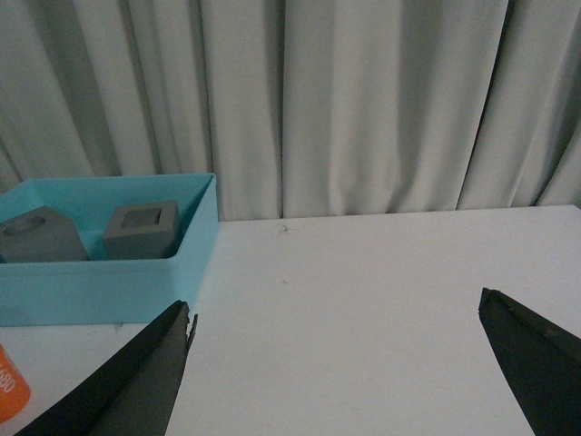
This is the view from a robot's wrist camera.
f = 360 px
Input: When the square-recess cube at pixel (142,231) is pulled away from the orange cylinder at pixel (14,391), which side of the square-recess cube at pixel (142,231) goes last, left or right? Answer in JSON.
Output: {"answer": "left"}
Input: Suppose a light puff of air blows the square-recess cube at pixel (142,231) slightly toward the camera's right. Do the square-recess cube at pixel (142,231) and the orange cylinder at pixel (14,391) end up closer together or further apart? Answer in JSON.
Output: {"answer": "further apart"}
